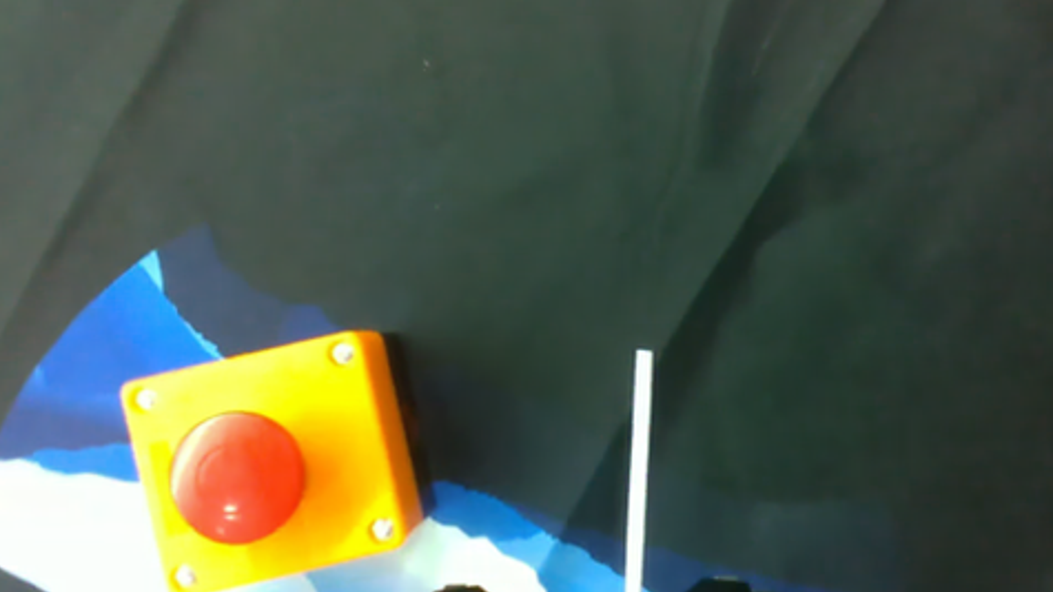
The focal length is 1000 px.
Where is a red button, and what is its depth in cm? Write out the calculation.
Location: (236, 480)
Edge pixels: (171, 478), (302, 478)
Size in the image = 302 - 171 = 131 px
Physical size ≈ 3.8 cm
Depth = focal length · physical size / size in the image = 1000 · 3.8 / 131 = 29.0 cm
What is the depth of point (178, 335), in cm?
38.3
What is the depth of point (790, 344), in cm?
38.2
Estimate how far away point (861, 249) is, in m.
0.38
